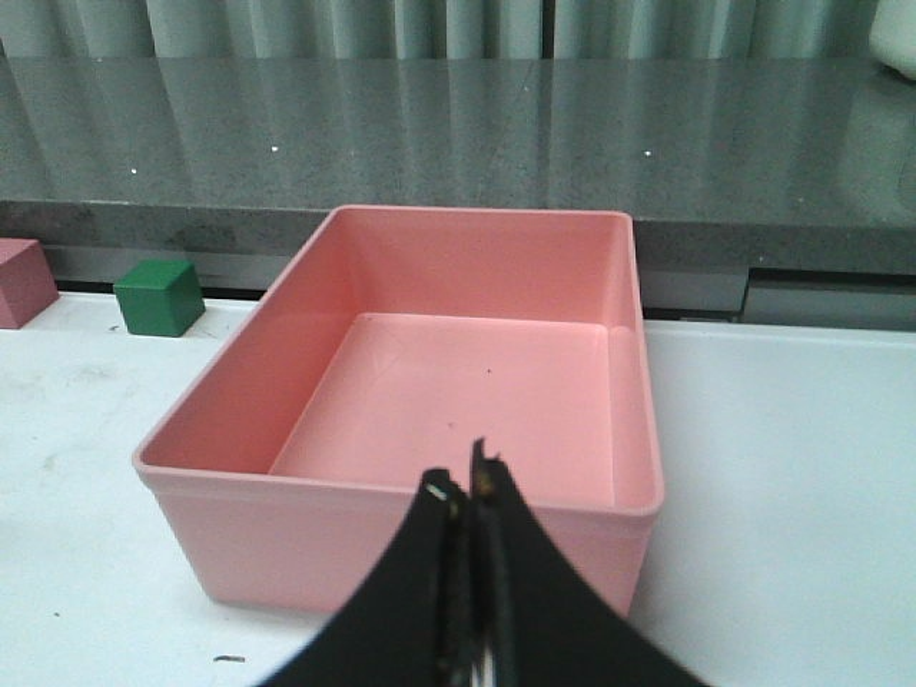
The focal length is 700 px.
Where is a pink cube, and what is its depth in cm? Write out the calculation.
Pixel: (26, 282)
Opposite edges: (29, 239), (29, 319)
Span in pixels = 319 − 239 = 80 px
Real span ≈ 7.2 cm
Distance = focal length × real span ÷ span in pixels = 700 × 7.2 ÷ 80 = 63.0 cm
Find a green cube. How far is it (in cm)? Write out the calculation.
Pixel: (161, 299)
Opposite edges: (159, 261), (159, 335)
Span in pixels = 335 − 261 = 74 px
Real span ≈ 6.5 cm
Distance = focal length × real span ÷ span in pixels = 700 × 6.5 ÷ 74 = 61.5 cm
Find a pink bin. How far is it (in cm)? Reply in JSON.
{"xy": [421, 329], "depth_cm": 59.6}
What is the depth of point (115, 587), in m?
0.391
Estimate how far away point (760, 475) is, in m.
0.445
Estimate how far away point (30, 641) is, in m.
0.363
